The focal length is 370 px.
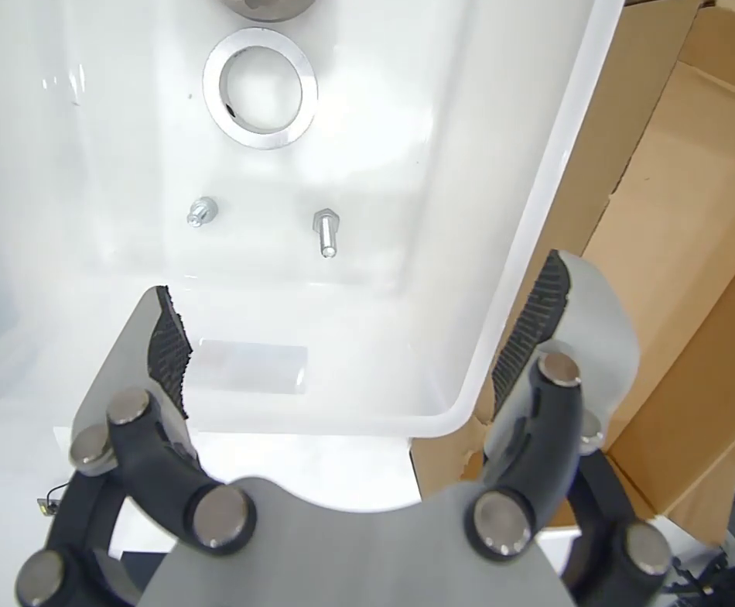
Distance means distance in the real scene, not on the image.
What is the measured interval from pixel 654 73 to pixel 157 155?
0.718 feet

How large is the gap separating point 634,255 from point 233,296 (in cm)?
26.3

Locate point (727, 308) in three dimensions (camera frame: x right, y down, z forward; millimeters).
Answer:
(274, 6, 271)

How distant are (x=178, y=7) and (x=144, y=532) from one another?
1.358ft

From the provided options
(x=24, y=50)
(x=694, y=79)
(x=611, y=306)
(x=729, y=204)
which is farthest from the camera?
(x=729, y=204)

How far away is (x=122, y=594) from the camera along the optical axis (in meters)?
0.07

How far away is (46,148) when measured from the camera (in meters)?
0.17

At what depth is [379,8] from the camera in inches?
6.04

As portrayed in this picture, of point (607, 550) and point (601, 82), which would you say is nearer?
point (607, 550)

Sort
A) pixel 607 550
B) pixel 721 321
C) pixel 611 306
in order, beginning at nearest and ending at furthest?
pixel 607 550 < pixel 611 306 < pixel 721 321

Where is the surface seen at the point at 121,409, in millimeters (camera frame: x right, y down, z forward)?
(-51, 22, 78)

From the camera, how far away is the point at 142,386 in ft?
0.28

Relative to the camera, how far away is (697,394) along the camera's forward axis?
0.955ft

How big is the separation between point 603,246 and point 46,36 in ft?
1.04

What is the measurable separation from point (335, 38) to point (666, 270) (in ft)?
0.87

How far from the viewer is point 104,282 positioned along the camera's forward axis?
208 mm

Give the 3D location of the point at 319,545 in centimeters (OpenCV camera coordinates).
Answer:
(-0.7, 3.6, 5.8)

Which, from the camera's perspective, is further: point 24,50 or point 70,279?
point 70,279

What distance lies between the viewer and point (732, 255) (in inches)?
10.04

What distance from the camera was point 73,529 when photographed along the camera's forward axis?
2.81 inches

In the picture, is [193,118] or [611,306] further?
[193,118]

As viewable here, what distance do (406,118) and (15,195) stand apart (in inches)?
7.88

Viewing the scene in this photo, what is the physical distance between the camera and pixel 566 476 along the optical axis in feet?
0.23
